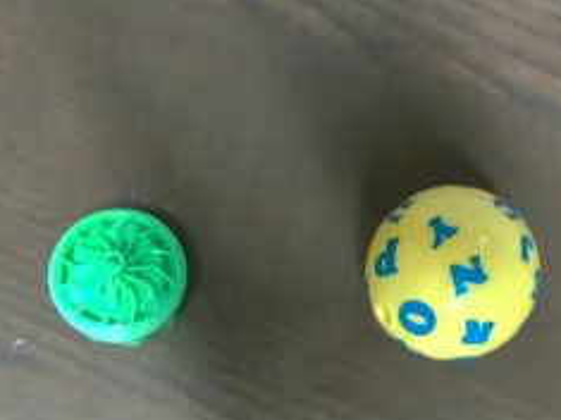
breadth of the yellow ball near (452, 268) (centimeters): 6.2
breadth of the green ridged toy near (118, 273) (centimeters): 5.1
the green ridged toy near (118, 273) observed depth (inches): 11.4
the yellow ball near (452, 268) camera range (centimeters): 26.5
